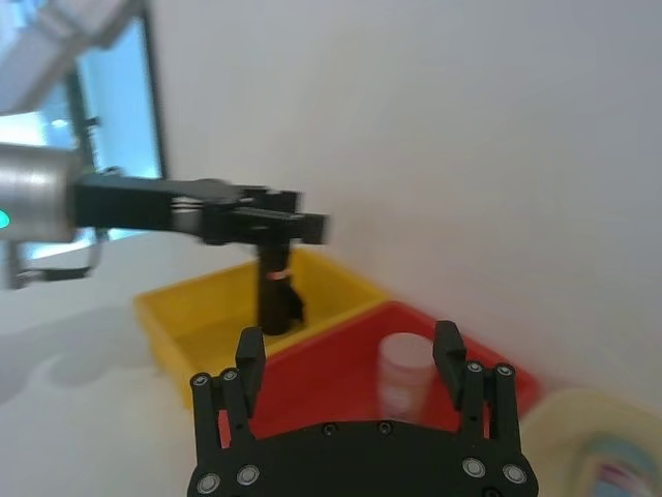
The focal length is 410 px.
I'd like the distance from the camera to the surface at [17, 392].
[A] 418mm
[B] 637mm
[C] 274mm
A
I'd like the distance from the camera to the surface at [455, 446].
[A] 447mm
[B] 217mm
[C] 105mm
C
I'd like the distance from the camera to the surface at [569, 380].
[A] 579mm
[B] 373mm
B
